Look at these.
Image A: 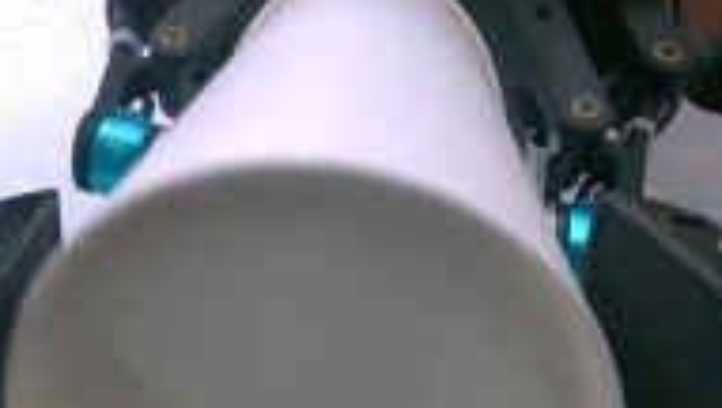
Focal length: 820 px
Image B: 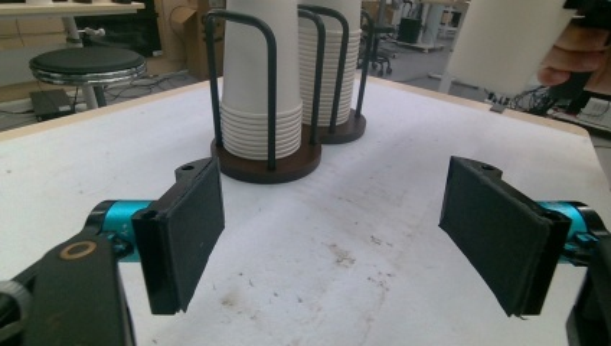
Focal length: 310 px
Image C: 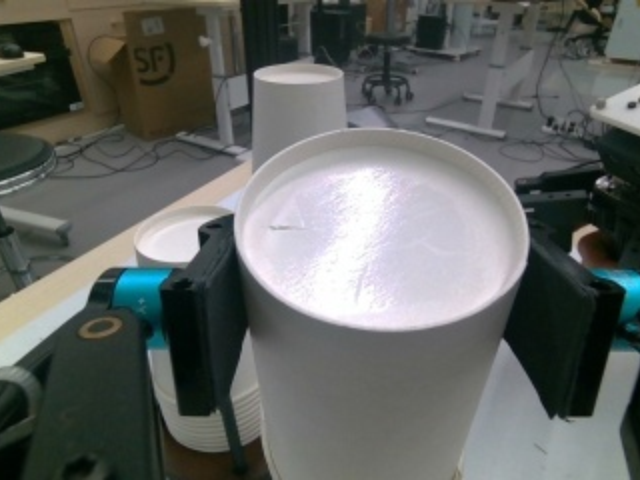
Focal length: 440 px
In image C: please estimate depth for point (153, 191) 195.2cm
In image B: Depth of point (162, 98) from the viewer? 42.1cm
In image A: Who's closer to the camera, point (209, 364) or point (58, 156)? point (209, 364)
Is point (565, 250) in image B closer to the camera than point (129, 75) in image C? yep
